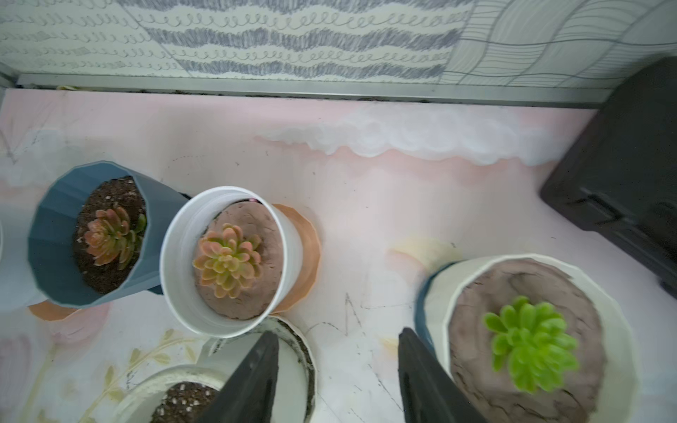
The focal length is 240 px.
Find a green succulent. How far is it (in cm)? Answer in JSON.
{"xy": [532, 342], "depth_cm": 17.4}
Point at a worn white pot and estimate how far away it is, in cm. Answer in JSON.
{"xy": [196, 215], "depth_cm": 24.5}
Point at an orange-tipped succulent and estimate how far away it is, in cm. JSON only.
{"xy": [229, 265], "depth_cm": 22.3}
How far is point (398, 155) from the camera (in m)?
0.340
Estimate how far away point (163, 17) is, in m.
0.301
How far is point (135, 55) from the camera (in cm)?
37.6
